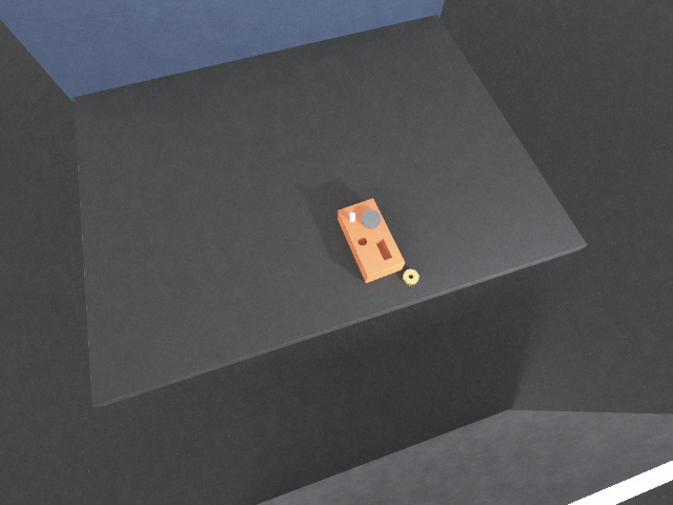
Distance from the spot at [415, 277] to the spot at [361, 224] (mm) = 158
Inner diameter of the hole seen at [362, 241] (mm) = 19
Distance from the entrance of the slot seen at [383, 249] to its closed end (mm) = 23
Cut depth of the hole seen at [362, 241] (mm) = 20
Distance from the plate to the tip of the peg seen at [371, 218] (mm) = 10
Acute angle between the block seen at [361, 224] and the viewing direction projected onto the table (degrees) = 21
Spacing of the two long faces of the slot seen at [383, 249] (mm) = 18
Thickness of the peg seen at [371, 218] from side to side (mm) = 41
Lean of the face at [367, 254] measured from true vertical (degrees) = 90
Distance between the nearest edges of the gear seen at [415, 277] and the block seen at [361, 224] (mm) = 8
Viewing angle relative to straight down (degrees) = 23
